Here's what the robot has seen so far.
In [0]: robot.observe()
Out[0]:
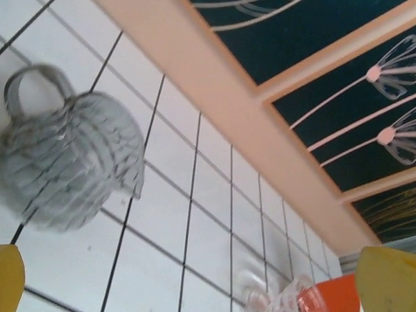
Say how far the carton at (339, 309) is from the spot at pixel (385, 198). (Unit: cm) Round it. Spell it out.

Thirty-seven centimetres

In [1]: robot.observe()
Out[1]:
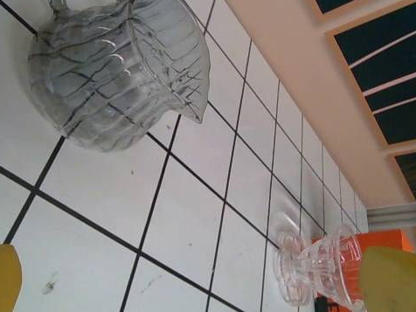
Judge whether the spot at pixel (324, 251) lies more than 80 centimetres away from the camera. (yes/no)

No

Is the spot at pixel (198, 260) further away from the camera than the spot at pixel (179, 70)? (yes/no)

Yes

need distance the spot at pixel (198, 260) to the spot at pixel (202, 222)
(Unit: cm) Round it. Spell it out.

Four centimetres

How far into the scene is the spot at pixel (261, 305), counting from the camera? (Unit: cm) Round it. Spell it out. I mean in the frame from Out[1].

Forty-one centimetres

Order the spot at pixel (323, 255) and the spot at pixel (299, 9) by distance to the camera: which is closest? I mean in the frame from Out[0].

The spot at pixel (299, 9)

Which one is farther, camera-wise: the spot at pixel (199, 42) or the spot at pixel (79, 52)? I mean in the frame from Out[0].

The spot at pixel (199, 42)

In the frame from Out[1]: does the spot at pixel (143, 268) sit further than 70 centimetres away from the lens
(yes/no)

No

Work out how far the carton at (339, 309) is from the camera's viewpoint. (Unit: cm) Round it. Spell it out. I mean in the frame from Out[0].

Fifty-two centimetres

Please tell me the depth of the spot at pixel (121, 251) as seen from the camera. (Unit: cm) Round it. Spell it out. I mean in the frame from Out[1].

Twenty-six centimetres

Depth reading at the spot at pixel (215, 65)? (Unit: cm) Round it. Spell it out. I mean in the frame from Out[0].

Fifty-seven centimetres

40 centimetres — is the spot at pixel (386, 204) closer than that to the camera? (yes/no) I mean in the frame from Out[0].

No

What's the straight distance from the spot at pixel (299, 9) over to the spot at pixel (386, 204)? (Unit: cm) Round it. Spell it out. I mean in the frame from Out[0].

Fifty-two centimetres

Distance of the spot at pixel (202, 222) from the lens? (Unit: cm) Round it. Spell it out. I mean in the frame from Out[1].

Thirty-five centimetres

